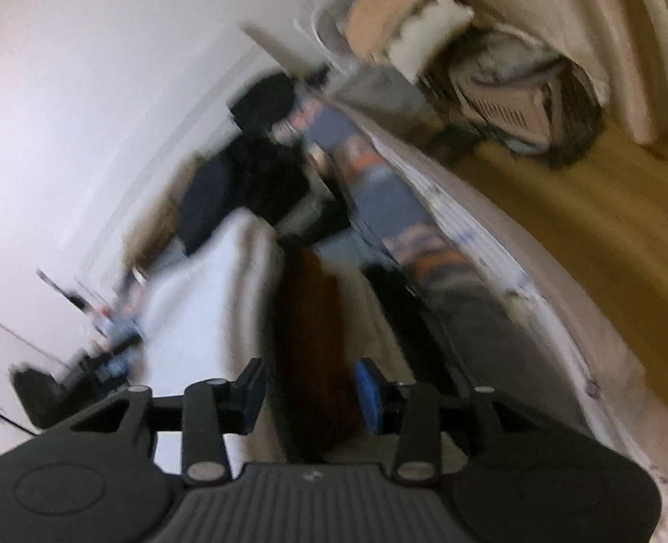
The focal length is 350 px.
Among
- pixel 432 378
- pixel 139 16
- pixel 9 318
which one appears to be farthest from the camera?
pixel 9 318

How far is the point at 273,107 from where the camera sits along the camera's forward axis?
1429 millimetres

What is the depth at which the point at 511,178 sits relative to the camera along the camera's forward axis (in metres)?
0.95

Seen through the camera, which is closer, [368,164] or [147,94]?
[368,164]

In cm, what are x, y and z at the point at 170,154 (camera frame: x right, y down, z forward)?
(-81.7, -59.5, 160.8)

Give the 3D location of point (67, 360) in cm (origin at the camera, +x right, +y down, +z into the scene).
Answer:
(-219.0, 72.4, 229.7)

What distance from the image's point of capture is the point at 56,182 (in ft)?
5.05

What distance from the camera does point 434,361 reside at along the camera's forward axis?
0.34 m

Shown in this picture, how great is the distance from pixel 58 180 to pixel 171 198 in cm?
83.6

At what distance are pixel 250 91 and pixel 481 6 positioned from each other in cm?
103.9

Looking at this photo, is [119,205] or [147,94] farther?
[119,205]

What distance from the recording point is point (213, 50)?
1389mm

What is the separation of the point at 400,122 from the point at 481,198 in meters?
1.15

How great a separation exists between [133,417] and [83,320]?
2.72 metres

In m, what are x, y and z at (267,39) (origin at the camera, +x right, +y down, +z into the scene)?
(-0.302, -1.108, 1.431)

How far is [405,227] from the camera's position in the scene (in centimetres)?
50.3

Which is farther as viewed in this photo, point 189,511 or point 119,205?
point 119,205

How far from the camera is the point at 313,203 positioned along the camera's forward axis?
0.59 m

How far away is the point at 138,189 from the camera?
5.464 feet

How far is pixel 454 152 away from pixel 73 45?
187.8cm

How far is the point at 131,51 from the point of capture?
1297 mm

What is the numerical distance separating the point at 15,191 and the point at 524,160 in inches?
100.22

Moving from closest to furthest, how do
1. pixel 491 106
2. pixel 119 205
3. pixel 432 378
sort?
pixel 432 378 < pixel 491 106 < pixel 119 205
